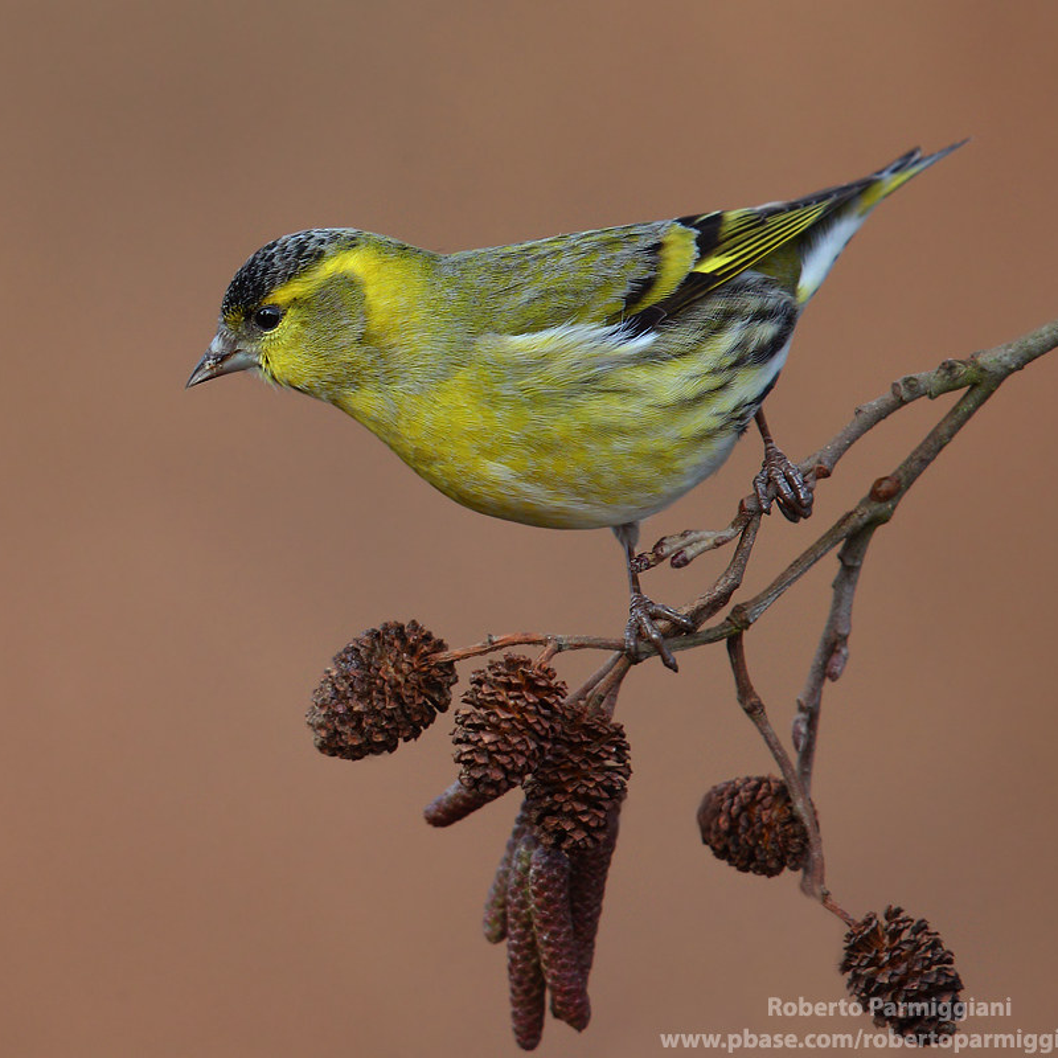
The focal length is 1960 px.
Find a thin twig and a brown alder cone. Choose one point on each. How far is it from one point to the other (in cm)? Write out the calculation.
Thin twig: at (828, 652), depth ~ 27.3 cm
Brown alder cone: at (499, 733), depth ~ 25.2 cm
Gap across the image ~ 4.9 cm
Depth gap = 27.3 - 25.2 = 2.1 cm
Straight-line distance = sqrt(gap across the image**2 + depth gap**2) = sqrt(4.9**2 + 2.1**2) = 5.3 cm
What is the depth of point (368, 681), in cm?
26.5
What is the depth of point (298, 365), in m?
0.328
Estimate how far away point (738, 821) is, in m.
0.270
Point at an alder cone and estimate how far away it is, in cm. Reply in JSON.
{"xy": [380, 692], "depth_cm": 26.4}
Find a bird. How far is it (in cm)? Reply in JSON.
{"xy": [554, 357], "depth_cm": 30.6}
